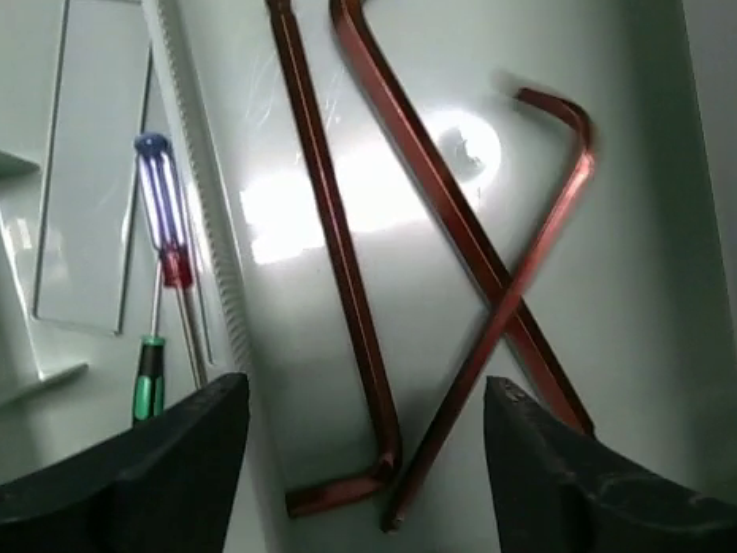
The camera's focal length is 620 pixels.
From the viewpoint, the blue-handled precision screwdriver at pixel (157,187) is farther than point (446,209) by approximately 11.5 cm.
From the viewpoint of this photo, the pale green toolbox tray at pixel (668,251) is 19.8 cm away.
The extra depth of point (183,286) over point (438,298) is 10.9 cm.
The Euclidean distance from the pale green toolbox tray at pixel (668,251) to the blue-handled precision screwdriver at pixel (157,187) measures 22.7 cm.
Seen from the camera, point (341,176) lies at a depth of 19.5 cm.
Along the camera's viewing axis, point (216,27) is 19.1 cm out.
